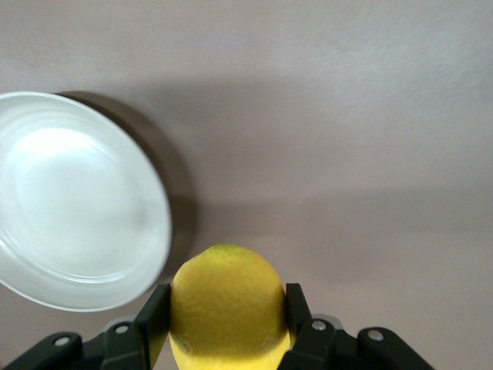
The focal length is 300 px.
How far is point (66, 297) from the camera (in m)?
0.276
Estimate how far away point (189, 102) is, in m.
0.230
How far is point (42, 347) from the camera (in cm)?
10.1
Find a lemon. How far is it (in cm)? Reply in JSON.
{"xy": [228, 316], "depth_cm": 12.3}
